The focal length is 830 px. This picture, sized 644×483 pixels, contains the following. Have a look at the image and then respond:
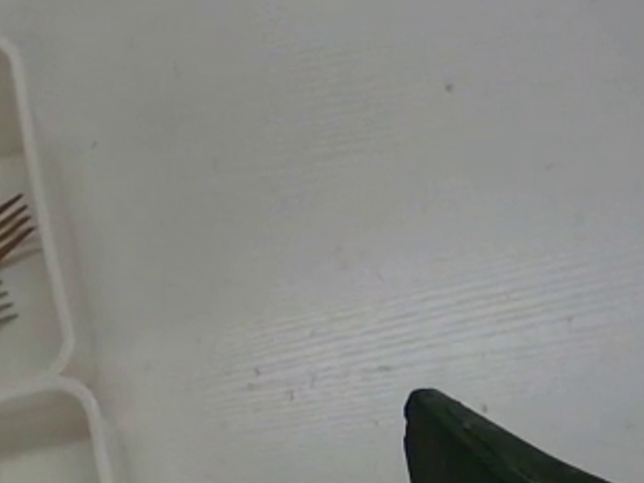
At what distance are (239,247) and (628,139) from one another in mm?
187

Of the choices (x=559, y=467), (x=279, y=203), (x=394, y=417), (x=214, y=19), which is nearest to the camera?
(x=559, y=467)

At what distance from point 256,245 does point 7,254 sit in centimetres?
12.0

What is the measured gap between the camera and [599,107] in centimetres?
41.5

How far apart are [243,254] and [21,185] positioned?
115 millimetres

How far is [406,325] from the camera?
38.2 centimetres

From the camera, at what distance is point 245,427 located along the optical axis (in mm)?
367

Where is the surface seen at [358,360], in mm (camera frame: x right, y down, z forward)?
(16, 54, 377)

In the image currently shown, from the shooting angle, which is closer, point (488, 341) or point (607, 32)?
point (488, 341)

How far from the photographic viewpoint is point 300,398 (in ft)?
1.22

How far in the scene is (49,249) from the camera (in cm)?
29.4

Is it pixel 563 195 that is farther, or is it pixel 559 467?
pixel 563 195

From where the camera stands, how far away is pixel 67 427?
0.34m

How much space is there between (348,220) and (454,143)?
0.06m

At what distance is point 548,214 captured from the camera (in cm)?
39.9

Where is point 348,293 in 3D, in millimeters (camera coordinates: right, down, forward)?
(11, 24, 386)

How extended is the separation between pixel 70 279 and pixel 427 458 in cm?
22.8

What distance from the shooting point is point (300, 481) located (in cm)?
36.1

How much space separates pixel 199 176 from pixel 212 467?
13.8 cm

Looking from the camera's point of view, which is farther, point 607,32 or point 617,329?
point 607,32

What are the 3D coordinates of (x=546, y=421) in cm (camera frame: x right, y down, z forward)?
(9.7, 7.9, 37.2)

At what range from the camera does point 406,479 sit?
1.190 feet

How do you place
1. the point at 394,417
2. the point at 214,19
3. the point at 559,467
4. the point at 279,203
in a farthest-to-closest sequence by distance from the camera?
1. the point at 214,19
2. the point at 279,203
3. the point at 394,417
4. the point at 559,467
